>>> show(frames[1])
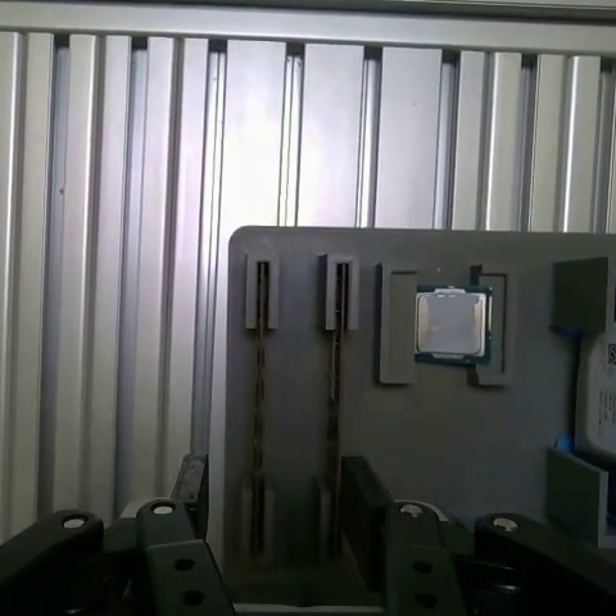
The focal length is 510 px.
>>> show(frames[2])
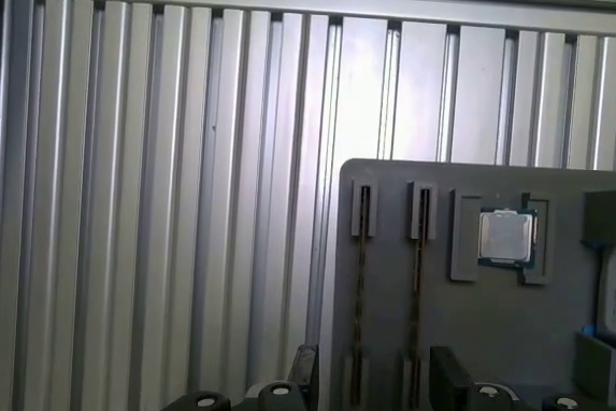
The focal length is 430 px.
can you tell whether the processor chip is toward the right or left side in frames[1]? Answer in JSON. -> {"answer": "right"}
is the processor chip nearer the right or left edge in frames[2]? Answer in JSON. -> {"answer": "right"}
